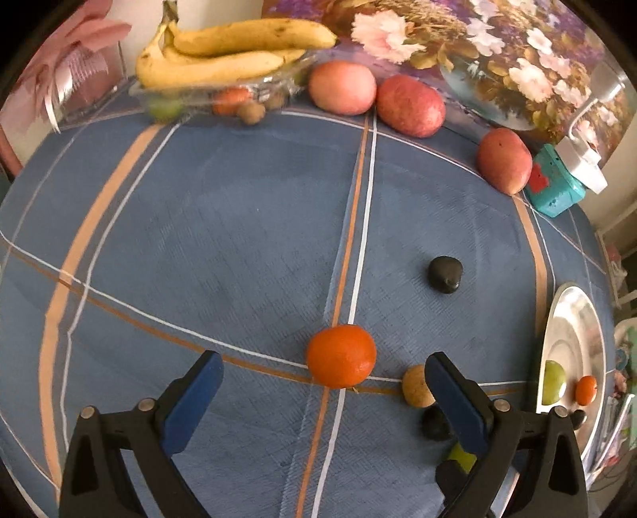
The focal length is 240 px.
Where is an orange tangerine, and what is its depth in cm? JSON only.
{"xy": [341, 356], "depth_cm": 10.8}
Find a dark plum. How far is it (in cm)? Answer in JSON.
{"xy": [436, 423], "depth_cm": 11.7}
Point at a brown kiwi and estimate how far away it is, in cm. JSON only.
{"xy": [416, 385], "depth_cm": 12.1}
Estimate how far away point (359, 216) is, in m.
0.170
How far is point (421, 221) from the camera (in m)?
0.177
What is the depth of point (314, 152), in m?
0.186
